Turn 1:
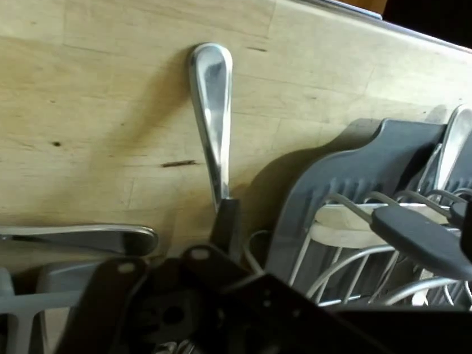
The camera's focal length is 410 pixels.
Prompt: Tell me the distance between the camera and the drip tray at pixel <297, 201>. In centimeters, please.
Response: Approximately 26.6 cm

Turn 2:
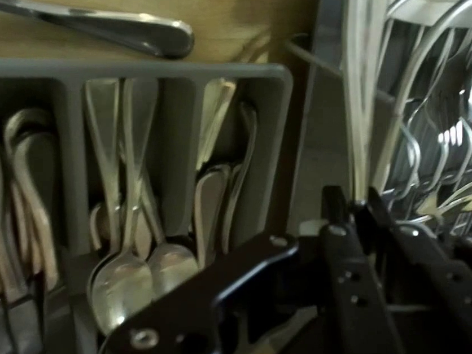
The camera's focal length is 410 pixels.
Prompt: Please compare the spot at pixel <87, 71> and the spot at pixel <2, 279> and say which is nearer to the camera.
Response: The spot at pixel <87, 71>

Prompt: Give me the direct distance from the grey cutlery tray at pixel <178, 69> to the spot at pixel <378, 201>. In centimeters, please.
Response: Approximately 12.1 cm

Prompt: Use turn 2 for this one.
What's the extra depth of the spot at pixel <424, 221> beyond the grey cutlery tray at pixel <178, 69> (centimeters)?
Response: Approximately 17.2 cm

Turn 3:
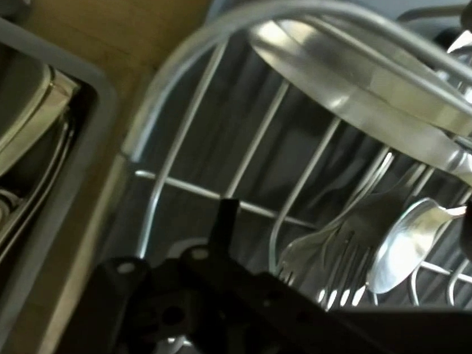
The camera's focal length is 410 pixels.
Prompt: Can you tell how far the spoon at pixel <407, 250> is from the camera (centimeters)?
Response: Approximately 19.7 cm

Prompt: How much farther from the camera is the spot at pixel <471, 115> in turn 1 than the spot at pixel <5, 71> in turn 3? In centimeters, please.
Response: 10.7 cm

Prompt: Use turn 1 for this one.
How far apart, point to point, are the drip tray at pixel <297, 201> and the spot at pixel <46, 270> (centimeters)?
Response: Approximately 15.2 cm

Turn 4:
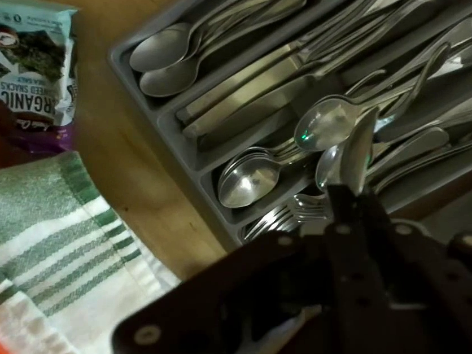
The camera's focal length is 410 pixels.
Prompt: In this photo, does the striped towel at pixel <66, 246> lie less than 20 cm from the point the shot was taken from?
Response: Nope

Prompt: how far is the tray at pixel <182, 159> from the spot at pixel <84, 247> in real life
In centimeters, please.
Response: Approximately 11.6 cm

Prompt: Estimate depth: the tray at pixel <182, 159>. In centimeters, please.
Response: Approximately 38.2 cm

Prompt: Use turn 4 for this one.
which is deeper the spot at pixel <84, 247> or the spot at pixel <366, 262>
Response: The spot at pixel <84, 247>

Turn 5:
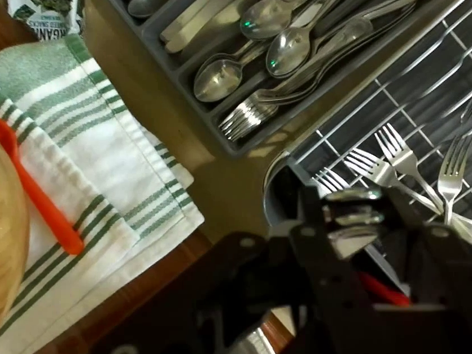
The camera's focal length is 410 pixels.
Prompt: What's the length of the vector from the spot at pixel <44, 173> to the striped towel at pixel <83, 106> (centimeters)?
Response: Approximately 7.3 cm

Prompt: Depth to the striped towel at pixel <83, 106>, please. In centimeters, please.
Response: Approximately 41.5 cm

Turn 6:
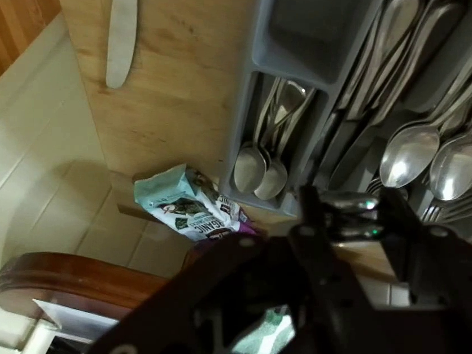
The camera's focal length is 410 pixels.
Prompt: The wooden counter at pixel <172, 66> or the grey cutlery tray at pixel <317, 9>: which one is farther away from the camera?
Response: The wooden counter

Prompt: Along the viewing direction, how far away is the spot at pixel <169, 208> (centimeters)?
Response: Approximately 50.3 cm

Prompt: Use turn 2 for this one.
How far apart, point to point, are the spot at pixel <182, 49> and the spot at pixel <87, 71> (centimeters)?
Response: Approximately 7.2 cm

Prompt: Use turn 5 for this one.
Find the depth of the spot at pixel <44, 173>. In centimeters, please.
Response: Approximately 40.6 cm

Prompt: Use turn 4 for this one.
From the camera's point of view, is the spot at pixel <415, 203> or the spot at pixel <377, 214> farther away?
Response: The spot at pixel <415, 203>

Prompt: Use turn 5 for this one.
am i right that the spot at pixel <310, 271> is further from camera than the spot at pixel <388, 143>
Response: Nope

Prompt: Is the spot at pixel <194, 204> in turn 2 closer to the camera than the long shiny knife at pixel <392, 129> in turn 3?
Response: Nope

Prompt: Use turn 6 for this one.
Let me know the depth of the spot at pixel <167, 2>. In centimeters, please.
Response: Approximately 32.0 cm

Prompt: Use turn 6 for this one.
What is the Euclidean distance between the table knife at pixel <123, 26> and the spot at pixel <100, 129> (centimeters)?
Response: Approximately 15.7 cm

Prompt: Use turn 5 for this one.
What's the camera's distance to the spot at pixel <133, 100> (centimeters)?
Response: Approximately 55.7 cm

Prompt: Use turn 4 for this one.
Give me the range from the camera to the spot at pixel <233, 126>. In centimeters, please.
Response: Approximately 40.0 cm

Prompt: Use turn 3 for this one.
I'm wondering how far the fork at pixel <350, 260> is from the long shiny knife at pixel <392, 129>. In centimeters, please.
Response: Approximately 6.9 cm

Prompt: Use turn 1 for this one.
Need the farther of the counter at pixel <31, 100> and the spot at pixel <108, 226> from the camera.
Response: The spot at pixel <108, 226>

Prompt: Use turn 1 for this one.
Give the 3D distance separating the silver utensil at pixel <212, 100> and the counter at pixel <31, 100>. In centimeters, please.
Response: Approximately 8.5 cm

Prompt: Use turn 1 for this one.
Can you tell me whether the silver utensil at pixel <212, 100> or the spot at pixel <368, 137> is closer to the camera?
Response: The silver utensil at pixel <212, 100>

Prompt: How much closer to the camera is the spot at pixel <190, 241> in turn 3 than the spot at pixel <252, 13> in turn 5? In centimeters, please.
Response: 23.7 cm

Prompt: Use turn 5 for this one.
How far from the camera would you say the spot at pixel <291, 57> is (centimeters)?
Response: Approximately 47.1 cm

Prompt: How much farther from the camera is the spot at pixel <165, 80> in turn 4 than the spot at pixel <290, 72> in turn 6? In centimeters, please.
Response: 8.7 cm

